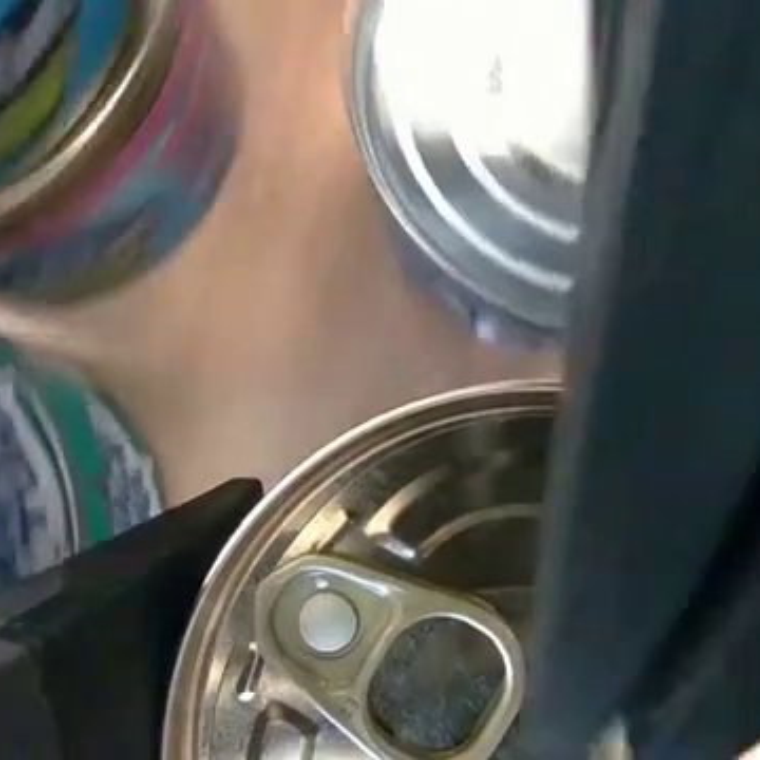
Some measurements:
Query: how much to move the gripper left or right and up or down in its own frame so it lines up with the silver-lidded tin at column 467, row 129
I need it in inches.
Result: left: 0.3; up: 2.2
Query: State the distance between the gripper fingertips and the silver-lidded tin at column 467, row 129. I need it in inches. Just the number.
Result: 2.3
